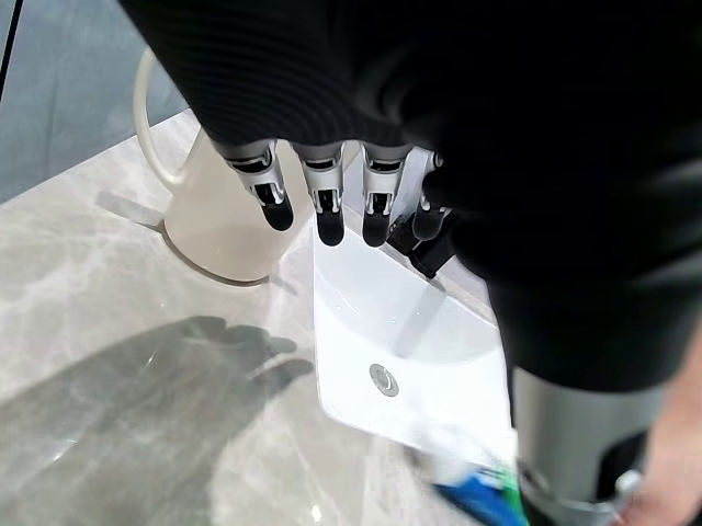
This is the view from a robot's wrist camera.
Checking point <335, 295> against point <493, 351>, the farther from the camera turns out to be point <493, 351>.
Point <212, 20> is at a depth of 5.8 cm.
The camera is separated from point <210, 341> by 21.9 cm.
